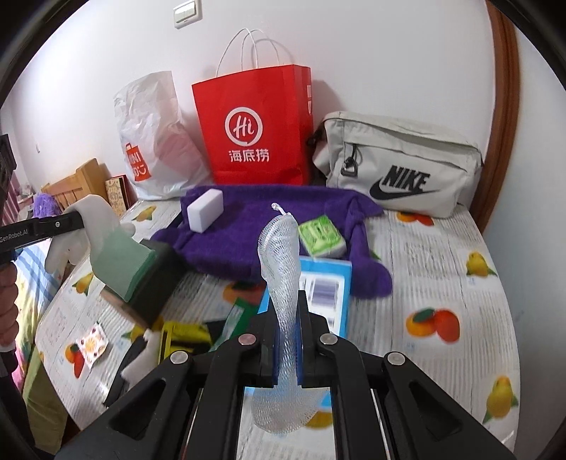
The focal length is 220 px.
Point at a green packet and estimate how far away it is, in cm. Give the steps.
Position in the image: (321, 238)
Endpoints: (305, 248), (338, 231)
Apparent size = √((338 - 305)² + (248 - 231)²) = 37 px
True size ≈ 5.5 cm
Depth = focal length · true size / apparent size = 220 · 5.5 / 37 = 32.7 cm
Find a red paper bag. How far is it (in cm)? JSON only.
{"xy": [256, 114], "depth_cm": 36.5}
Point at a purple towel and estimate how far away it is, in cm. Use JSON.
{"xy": [250, 202], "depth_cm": 44.6}
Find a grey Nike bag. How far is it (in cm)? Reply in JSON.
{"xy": [413, 166], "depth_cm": 33.4}
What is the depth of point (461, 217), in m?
0.382
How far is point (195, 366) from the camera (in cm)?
6.3
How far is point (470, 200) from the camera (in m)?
0.460
